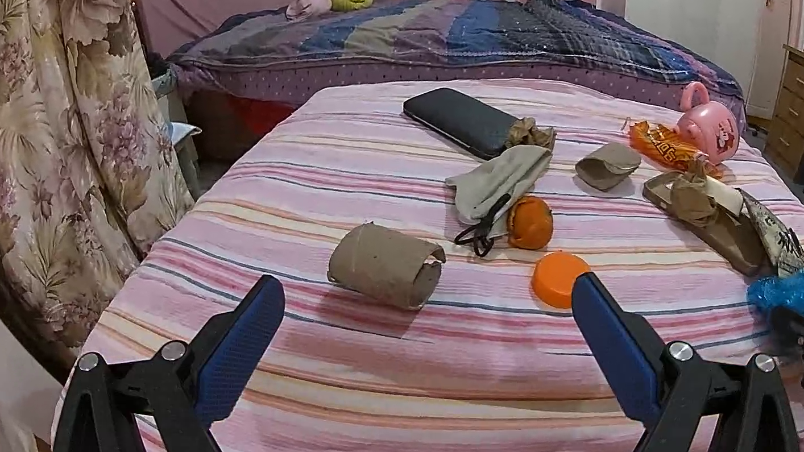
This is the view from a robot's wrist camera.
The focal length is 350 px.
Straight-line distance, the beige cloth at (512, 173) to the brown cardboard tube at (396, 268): 4.7 inches.
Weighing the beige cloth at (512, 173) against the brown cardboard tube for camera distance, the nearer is the brown cardboard tube.
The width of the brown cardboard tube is 1.6 inches.
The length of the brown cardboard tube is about 2.5 inches.
